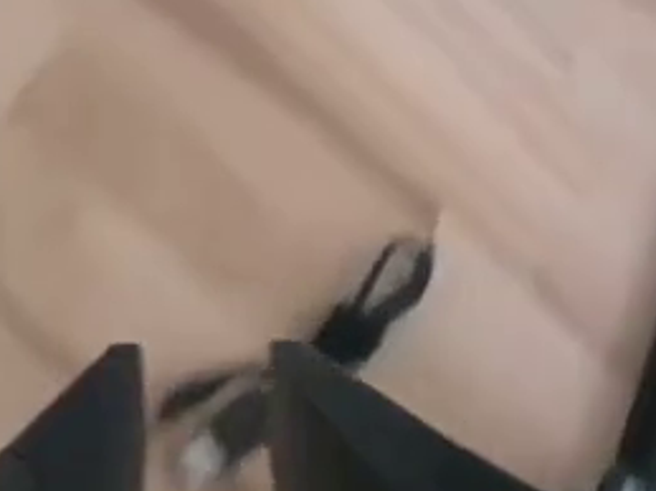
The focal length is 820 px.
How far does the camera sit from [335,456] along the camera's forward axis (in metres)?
0.082

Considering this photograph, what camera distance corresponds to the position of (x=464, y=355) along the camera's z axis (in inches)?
13.21

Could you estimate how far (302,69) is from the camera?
32.2 cm

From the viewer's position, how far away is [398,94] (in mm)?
349

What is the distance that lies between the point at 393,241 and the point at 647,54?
20.6 centimetres

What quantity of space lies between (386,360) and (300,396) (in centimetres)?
22.5

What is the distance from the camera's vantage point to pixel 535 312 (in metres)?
0.363

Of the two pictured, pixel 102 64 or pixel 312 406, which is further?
pixel 102 64

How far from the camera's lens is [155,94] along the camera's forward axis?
11.02 inches

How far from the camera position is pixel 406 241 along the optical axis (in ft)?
1.088

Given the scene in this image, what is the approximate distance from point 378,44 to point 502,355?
13.4cm

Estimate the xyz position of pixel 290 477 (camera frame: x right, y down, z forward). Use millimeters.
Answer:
(-5, 26, 95)

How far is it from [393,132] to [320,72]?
39 millimetres

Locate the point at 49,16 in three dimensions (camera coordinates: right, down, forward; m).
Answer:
(-0.093, -0.078, 0.262)

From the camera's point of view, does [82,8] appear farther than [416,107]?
No

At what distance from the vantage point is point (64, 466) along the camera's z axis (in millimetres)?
67

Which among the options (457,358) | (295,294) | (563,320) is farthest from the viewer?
(563,320)

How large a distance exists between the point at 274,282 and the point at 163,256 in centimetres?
4.3

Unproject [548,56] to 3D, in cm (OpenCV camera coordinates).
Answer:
(9.8, -8.7, 41.0)

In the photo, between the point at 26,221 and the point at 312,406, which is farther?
the point at 26,221

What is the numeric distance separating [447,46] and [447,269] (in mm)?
100

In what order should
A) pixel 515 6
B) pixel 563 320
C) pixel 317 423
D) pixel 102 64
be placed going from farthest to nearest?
pixel 515 6 → pixel 563 320 → pixel 102 64 → pixel 317 423

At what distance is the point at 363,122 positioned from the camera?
33.4cm
